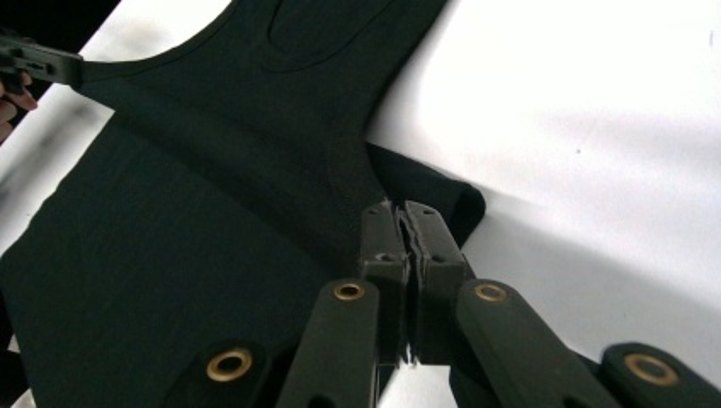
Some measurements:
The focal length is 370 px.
Query: Given pixel (x=691, y=323) and the cloth at pixel (x=211, y=211), return the one closer to the camera. Reply in plain English.
Result: It looks like pixel (x=691, y=323) is nearer.
Query: Of the two, pixel (x=126, y=198) and pixel (x=368, y=189), which is closest to the camera? Reply in plain English.
Result: Pixel (x=368, y=189) is in front.
Query: Estimate, in the real 3D scene, the distance from pixel (x=39, y=303) to the cloth at pixel (x=211, y=211). Reply in plain English.
Result: Close to 6.8 inches.
Query: Between pixel (x=39, y=303) and pixel (x=653, y=262), which is nearer the lens? Reply in plain English.
Result: Pixel (x=653, y=262) is closest.
Query: I'd like the distance from the camera to pixel (x=420, y=160). Reply in plain English.
Result: Its depth is about 6.7 inches.
